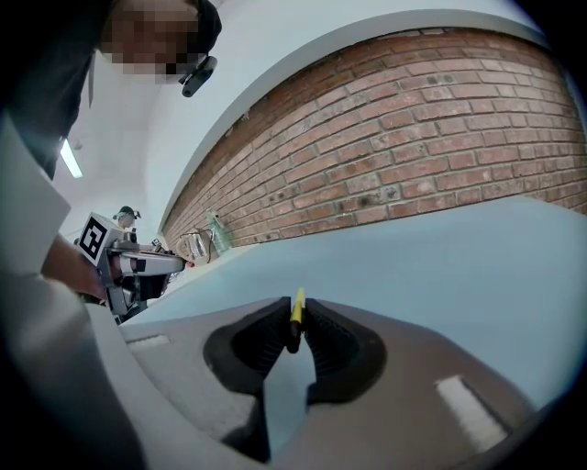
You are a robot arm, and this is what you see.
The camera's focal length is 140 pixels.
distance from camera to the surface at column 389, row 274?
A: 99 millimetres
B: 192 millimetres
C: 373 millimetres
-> B: 192 millimetres
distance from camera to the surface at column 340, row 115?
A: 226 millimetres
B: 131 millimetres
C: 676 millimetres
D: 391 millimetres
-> D: 391 millimetres
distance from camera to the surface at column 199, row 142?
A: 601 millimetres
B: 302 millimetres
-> A: 601 millimetres
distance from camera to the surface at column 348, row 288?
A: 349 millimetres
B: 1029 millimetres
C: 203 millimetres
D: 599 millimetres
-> C: 203 millimetres
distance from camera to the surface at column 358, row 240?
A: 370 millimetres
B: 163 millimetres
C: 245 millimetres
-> A: 370 millimetres
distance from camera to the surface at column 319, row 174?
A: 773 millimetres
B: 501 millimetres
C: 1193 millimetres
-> B: 501 millimetres
